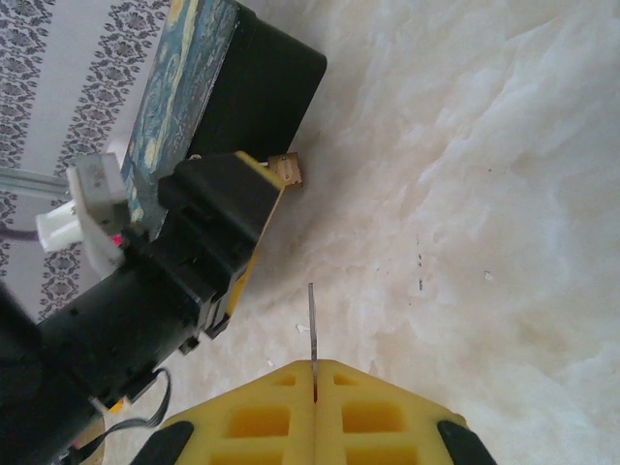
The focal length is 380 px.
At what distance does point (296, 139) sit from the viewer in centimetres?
33.5

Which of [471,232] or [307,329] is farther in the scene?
[307,329]

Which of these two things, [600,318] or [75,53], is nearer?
[600,318]

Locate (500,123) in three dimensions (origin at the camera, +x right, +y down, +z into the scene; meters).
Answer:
(0.099, -0.059, 0.197)

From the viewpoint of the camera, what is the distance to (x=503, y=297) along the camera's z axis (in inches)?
7.32

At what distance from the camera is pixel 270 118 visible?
31.7cm

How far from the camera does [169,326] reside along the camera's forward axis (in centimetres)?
20.0

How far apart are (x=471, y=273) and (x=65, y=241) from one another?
0.251 meters

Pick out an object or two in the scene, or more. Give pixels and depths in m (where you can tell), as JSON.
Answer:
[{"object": "padlock", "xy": [288, 170], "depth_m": 0.313}, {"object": "key", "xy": [312, 320]}]

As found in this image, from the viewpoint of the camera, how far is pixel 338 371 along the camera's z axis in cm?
8.3

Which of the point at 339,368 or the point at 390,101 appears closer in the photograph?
the point at 339,368

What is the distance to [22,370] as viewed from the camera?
0.145m

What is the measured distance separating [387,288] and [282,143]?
167 mm

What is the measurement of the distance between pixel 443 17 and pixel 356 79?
0.073 meters

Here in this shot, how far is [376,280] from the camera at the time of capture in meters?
0.248

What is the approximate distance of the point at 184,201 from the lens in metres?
0.192

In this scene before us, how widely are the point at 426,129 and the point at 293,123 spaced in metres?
0.134

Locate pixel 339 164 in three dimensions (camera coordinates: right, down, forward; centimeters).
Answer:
(2.2, -5.5, 28.9)
